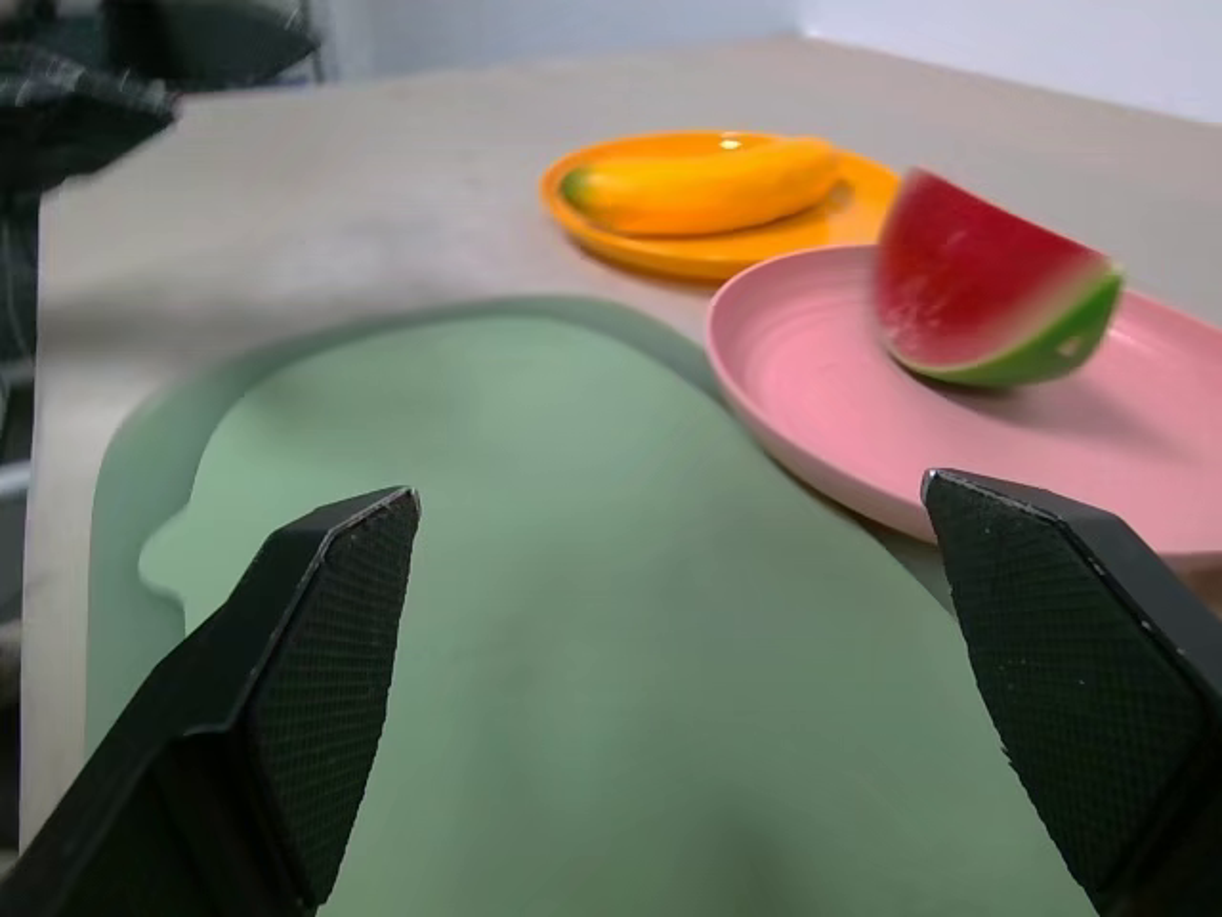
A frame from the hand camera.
Side to side, the width of the watermelon wedge is about 5.6 cm.
The z-distance from the camera to the watermelon wedge is 24.9 cm.
By my estimate, the yellow-orange plate is 40.2 cm from the camera.
